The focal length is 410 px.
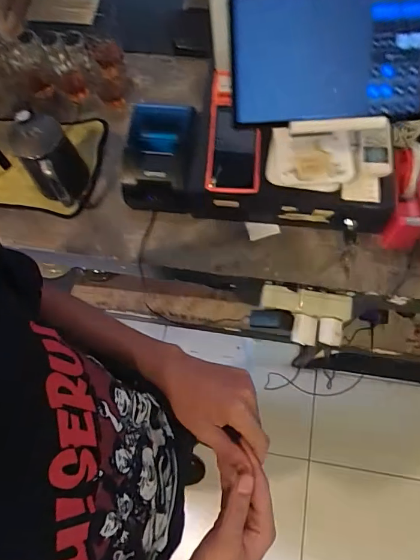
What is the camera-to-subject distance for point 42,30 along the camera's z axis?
852mm

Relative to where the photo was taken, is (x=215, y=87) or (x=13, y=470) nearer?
(x=13, y=470)

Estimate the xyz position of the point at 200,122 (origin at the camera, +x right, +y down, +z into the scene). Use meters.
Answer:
(-0.017, -0.278, 0.716)

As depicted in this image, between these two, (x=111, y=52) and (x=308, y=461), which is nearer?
(x=111, y=52)

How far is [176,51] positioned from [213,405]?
2.553ft

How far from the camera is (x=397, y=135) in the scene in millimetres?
762

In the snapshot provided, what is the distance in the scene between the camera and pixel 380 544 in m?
1.419

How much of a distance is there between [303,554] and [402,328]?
36.91 inches

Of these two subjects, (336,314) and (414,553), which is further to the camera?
(414,553)

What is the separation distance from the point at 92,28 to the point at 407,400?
5.050ft

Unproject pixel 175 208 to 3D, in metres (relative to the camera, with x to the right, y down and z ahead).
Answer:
(-0.063, -0.131, 0.744)

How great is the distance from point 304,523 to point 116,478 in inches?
57.75

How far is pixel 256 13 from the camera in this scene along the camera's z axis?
492 mm

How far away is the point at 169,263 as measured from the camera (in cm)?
73.1

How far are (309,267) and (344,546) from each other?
1254 millimetres

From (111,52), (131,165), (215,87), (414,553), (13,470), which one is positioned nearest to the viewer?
(13,470)

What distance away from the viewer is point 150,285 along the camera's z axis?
1183mm

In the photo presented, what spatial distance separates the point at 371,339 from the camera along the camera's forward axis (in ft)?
3.639

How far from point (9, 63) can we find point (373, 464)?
1.680m

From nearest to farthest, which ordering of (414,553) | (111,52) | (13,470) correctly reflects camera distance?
(13,470), (111,52), (414,553)

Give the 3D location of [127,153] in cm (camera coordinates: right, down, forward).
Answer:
(-14.6, -22.3, 72.2)

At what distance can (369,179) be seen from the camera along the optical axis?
644 mm

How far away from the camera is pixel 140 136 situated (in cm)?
71.9
